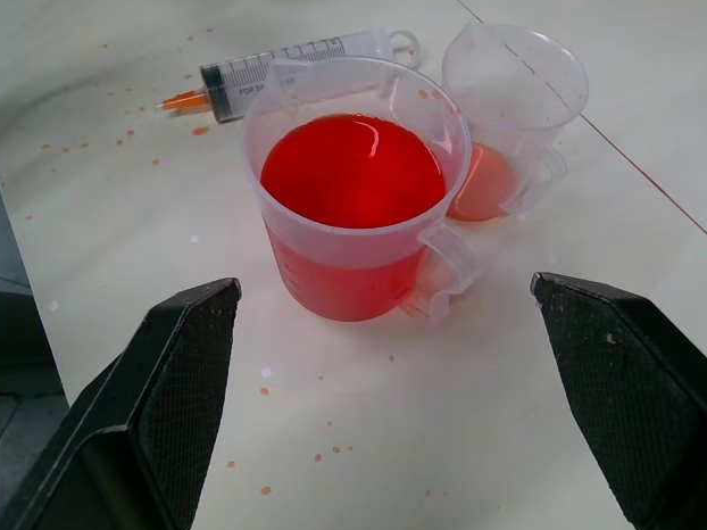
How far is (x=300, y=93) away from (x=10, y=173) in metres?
0.210

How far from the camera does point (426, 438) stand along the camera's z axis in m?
0.223

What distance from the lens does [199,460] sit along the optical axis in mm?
74

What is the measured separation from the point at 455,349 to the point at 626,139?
0.712 feet

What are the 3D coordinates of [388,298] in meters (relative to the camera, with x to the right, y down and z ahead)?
(0.017, 0.017, 0.225)

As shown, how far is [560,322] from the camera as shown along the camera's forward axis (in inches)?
3.63

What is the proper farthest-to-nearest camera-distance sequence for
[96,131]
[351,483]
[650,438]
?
1. [96,131]
2. [351,483]
3. [650,438]

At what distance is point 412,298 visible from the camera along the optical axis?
0.825 ft

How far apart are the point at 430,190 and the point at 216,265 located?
0.130m

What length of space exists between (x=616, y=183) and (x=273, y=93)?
0.800ft

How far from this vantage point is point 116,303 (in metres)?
0.247

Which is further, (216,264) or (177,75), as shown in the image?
(177,75)

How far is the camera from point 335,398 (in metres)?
0.230

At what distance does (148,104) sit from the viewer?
0.312 meters

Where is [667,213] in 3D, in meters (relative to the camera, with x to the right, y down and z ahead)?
(0.210, -0.035, 0.300)

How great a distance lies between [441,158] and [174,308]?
0.529 ft

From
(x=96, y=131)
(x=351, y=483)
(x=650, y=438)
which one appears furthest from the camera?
(x=96, y=131)

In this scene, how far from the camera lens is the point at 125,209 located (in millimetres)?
273

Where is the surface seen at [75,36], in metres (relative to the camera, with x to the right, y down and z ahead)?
(-0.216, -0.177, 0.341)

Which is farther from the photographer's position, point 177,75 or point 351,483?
point 177,75

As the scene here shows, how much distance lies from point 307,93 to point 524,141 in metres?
0.115

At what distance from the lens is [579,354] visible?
0.279ft

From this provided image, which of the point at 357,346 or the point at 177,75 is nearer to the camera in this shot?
the point at 357,346
